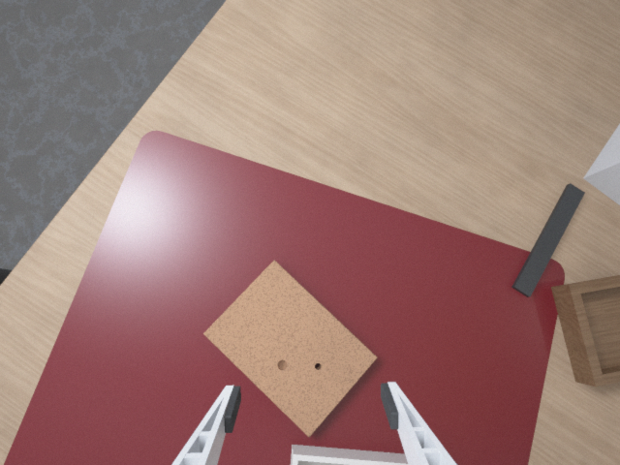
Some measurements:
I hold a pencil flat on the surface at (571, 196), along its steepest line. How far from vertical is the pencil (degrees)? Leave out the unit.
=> 89
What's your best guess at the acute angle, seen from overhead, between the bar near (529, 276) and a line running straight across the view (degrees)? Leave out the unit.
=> 57
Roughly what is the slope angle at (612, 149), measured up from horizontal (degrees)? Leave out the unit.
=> 90
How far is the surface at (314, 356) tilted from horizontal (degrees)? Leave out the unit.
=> 0
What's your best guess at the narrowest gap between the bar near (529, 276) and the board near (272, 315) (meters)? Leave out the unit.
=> 0.14
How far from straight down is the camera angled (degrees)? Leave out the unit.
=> 11
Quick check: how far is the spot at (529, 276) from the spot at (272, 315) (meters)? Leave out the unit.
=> 0.23
